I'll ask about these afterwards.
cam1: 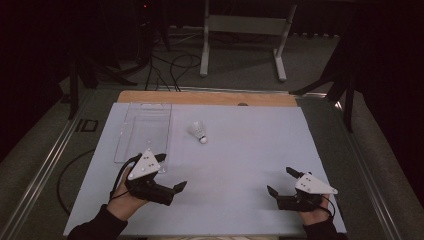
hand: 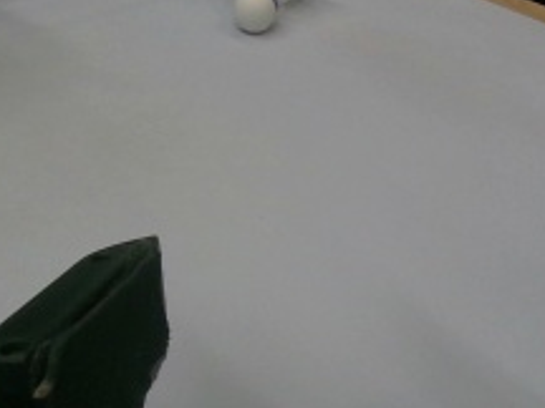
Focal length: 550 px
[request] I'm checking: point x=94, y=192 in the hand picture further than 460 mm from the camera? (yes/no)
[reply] no
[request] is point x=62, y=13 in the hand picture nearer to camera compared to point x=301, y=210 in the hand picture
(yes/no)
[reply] no
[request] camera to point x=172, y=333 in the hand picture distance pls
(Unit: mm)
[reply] 183 mm
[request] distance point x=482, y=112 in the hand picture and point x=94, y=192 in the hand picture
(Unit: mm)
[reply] 201 mm
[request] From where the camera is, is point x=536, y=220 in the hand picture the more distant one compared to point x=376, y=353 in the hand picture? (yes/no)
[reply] yes
